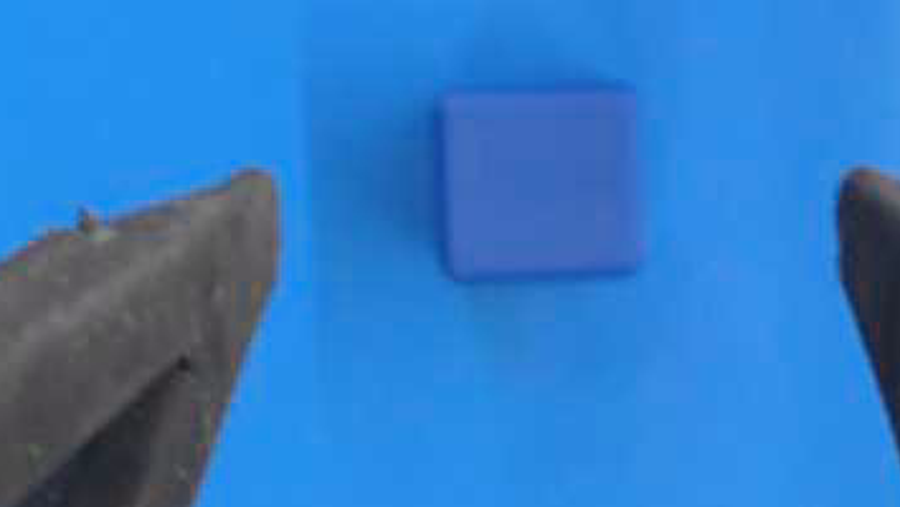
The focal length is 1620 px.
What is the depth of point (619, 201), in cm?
31.0
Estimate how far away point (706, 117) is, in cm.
34.8
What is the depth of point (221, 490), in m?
0.35
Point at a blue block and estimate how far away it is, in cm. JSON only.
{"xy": [536, 183], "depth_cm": 30.9}
